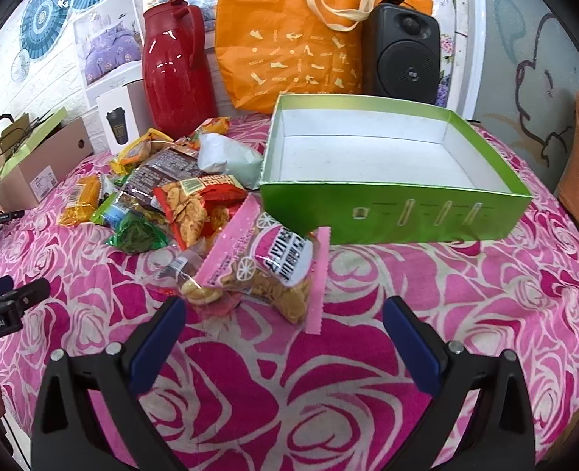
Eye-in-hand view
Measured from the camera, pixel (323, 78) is 34.5 cm away.
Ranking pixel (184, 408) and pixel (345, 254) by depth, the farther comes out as pixel (345, 254).
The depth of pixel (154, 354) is 6.8 cm.
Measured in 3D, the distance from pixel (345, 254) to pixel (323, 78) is 33.5 cm.
